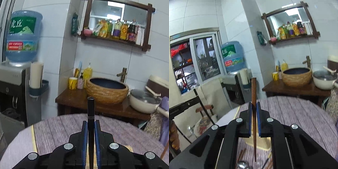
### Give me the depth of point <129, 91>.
120.4 cm.

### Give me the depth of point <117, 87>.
108.2 cm.

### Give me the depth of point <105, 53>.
119.0 cm.

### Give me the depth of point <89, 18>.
110.6 cm.

